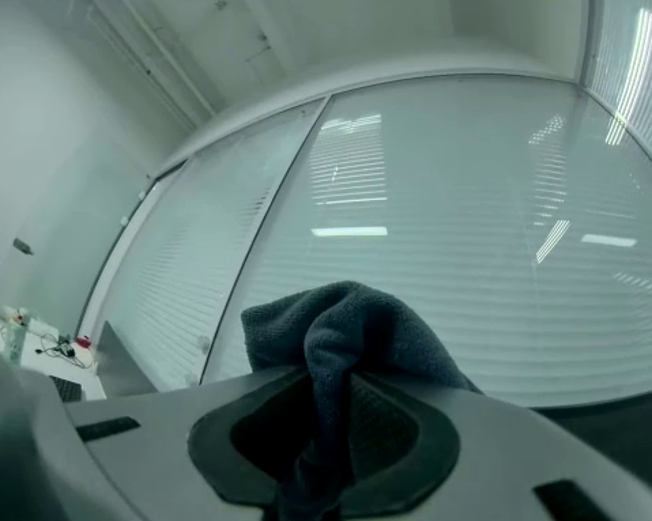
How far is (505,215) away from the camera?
324mm

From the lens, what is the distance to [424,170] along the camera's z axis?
45.4cm

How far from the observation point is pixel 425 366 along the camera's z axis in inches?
3.02

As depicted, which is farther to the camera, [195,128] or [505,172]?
[195,128]

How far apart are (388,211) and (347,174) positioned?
19.2 centimetres

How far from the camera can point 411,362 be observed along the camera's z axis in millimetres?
80

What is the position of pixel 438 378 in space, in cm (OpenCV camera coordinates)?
(4.9, 5.1, 7.4)

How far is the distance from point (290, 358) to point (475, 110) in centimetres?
85.2

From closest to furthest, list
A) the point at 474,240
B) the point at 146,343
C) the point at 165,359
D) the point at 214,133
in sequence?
the point at 474,240 → the point at 165,359 → the point at 146,343 → the point at 214,133

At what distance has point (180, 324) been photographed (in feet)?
1.735

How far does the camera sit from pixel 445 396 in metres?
0.060

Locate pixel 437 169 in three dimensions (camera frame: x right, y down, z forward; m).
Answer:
(0.272, -0.224, 0.441)

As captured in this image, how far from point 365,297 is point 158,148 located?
324.9cm

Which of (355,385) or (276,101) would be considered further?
(276,101)

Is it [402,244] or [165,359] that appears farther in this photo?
[165,359]

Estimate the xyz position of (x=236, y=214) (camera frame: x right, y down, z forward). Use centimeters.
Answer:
(-31.5, -16.3, 67.9)

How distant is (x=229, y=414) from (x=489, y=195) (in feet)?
1.708

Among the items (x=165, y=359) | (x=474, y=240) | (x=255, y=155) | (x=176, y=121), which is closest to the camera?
(x=474, y=240)

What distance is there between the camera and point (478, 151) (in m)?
0.420

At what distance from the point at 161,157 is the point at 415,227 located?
313.2 cm

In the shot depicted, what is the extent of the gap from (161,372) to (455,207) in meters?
0.886

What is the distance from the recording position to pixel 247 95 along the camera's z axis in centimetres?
198.0

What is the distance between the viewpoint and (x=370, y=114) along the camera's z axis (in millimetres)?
687
